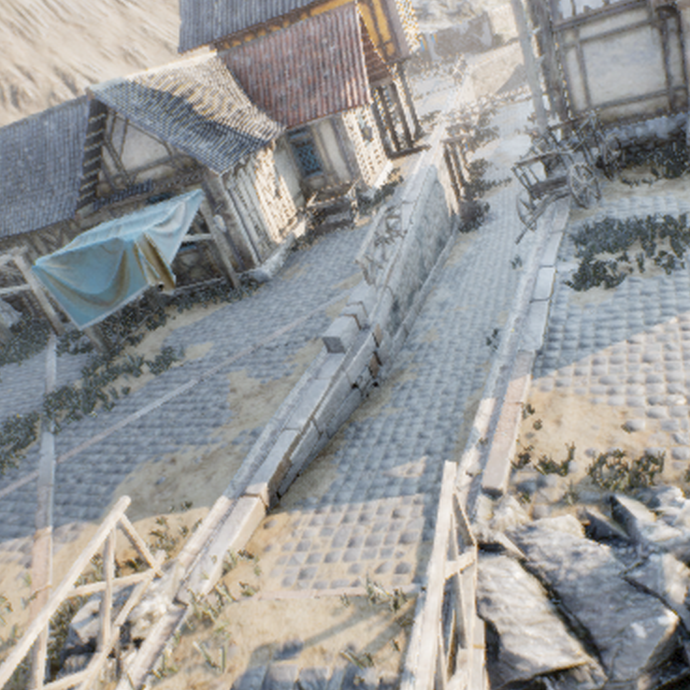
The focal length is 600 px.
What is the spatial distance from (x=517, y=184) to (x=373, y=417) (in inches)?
794

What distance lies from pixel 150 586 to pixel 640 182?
13621mm

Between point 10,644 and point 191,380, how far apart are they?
6.03 m

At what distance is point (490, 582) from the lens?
6336 mm

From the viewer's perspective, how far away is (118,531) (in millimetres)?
9822

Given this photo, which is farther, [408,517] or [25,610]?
[25,610]

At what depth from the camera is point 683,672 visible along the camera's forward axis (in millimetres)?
5612

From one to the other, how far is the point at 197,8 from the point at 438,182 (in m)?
12.8

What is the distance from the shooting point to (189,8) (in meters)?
24.7

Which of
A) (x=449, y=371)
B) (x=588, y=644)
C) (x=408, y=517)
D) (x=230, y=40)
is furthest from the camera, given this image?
(x=230, y=40)

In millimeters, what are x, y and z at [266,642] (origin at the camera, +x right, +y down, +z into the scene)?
(-832, 3206, 6939)

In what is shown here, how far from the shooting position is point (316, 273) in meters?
16.6

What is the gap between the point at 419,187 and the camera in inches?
788

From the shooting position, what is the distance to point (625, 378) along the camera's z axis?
27.9 ft

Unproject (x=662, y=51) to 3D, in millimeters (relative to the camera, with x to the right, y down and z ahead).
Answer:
(8052, -7439, 14091)

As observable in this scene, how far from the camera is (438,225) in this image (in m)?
21.6

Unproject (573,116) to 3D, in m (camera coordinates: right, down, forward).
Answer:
(6.35, -6.36, 15.77)

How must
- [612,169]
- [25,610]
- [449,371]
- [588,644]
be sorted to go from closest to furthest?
[588,644] → [25,610] → [449,371] → [612,169]

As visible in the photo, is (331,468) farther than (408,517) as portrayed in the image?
Yes

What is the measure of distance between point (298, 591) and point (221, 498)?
8.20ft

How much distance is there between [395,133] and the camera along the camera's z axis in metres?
25.4

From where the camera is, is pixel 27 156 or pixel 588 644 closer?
pixel 588 644

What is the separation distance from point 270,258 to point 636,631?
1430 cm
